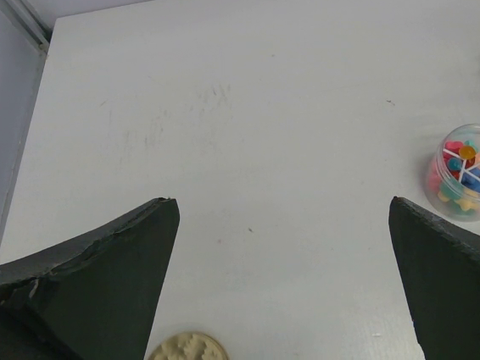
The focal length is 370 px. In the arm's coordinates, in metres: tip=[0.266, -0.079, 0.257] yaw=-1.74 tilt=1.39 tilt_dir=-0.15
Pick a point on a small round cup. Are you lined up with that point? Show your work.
Small round cup: at (471, 184)
Where the gripper would land if it went straight down: (302, 301)
Offset right in the picture ≈ 0.173 m
Offset up in the picture ≈ 0.106 m
Picture right, in the arm's axes = (cos(yaw), sin(yaw)) = (cos(-1.74), sin(-1.74)) = (-0.168, -0.986)
Picture up, in the arm's axes = (-sin(yaw), cos(yaw)) = (0.986, -0.168)
Move = offset right × picture right + offset up × picture up = 0.173 × (-0.168, -0.986) + 0.106 × (0.986, -0.168) = (0.075, -0.188) m
Target = tip + move = (0.266, -0.079) + (0.075, -0.188) = (0.341, -0.267) m
Length of the move = √(0.075² + (-0.188)²) = 0.202 m
Lined up (within 0.02 m)? 0.202 ≥ 0.02, so no
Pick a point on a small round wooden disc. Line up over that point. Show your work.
Small round wooden disc: at (193, 340)
Where the gripper would land if it went straight down: (302, 301)
Offset right in the picture ≈ -0.103 m
Offset up in the picture ≈ -0.036 m
Picture right, in the arm's axes = (cos(yaw), sin(yaw)) = (cos(-1.74), sin(-1.74)) = (-0.168, -0.986)
Picture up, in the arm's axes = (-sin(yaw), cos(yaw)) = (0.986, -0.168)
Move = offset right × picture right + offset up × picture up = -0.103 × (-0.168, -0.986) + (-0.036) × (0.986, -0.168) = (-0.018, 0.108) m
Target = tip + move = (0.266, -0.079) + (-0.018, 0.108) = (0.248, 0.029) m
Length of the move = √((-0.018)² + 0.108²) = 0.109 m
Lined up already (within 0.02 m)? 0.109 ≥ 0.02, so no
